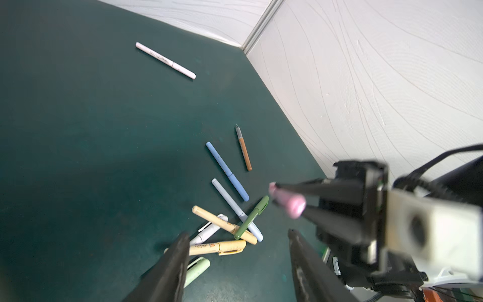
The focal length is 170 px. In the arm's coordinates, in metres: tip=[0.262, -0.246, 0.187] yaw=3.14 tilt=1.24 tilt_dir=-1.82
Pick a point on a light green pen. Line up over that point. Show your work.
Light green pen: at (262, 204)
Going straight down, the gripper lands at: (149, 273)
Gap right in the picture ≈ 0.182 m
Gap up in the picture ≈ 0.114 m
Picture right, in the arm's axes = (cos(yaw), sin(yaw)) = (cos(3.14), sin(3.14)) = (-1.000, 0.002)
Picture up, in the arm's axes = (-sin(yaw), cos(yaw)) = (-0.002, -1.000)
Move = gap right · picture right + gap up · picture up = 0.182 · (-1.000, 0.002) + 0.114 · (-0.002, -1.000) = (-0.182, -0.114) m
Target = tip + move = (0.262, -0.246) + (-0.182, -0.114) = (0.080, -0.360) m
Distance to move = √((-0.182)² + (-0.114)²) = 0.215 m
Already lined up (within 0.02 m)? 0.215 ≥ 0.02, so no
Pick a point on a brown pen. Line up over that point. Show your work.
Brown pen: at (237, 128)
Going straight down, the gripper lands at: (149, 273)
Gap right in the picture ≈ 0.124 m
Gap up in the picture ≈ 0.292 m
Picture right, in the arm's axes = (cos(yaw), sin(yaw)) = (cos(3.14), sin(3.14)) = (-1.000, 0.002)
Picture up, in the arm's axes = (-sin(yaw), cos(yaw)) = (-0.002, -1.000)
Move = gap right · picture right + gap up · picture up = 0.124 · (-1.000, 0.002) + 0.292 · (-0.002, -1.000) = (-0.125, -0.292) m
Target = tip + move = (0.262, -0.246) + (-0.125, -0.292) = (0.137, -0.538) m
Distance to move = √((-0.125)² + (-0.292)²) = 0.318 m
Already lined up (within 0.02 m)? 0.318 ≥ 0.02, so no
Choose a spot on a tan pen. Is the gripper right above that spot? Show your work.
Tan pen: at (247, 236)
Going straight down, the gripper lands at: (149, 273)
Gap right in the picture ≈ 0.140 m
Gap up in the picture ≈ 0.052 m
Picture right, in the arm's axes = (cos(yaw), sin(yaw)) = (cos(3.14), sin(3.14)) = (-1.000, 0.002)
Picture up, in the arm's axes = (-sin(yaw), cos(yaw)) = (-0.002, -1.000)
Move = gap right · picture right + gap up · picture up = 0.140 · (-1.000, 0.002) + 0.052 · (-0.002, -1.000) = (-0.140, -0.052) m
Target = tip + move = (0.262, -0.246) + (-0.140, -0.052) = (0.122, -0.298) m
Distance to move = √((-0.140)² + (-0.052)²) = 0.149 m
Lined up (within 0.02 m)? 0.149 ≥ 0.02, so no
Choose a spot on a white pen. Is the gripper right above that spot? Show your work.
White pen: at (148, 50)
Going straight down, the gripper lands at: (149, 273)
Gap right in the picture ≈ -0.125 m
Gap up in the picture ≈ 0.377 m
Picture right, in the arm's axes = (cos(yaw), sin(yaw)) = (cos(3.14), sin(3.14)) = (-1.000, 0.002)
Picture up, in the arm's axes = (-sin(yaw), cos(yaw)) = (-0.002, -1.000)
Move = gap right · picture right + gap up · picture up = -0.125 · (-1.000, 0.002) + 0.377 · (-0.002, -1.000) = (0.124, -0.377) m
Target = tip + move = (0.262, -0.246) + (0.124, -0.377) = (0.386, -0.623) m
Distance to move = √(0.124² + (-0.377)²) = 0.397 m
Lined up (within 0.02 m)? 0.397 ≥ 0.02, so no
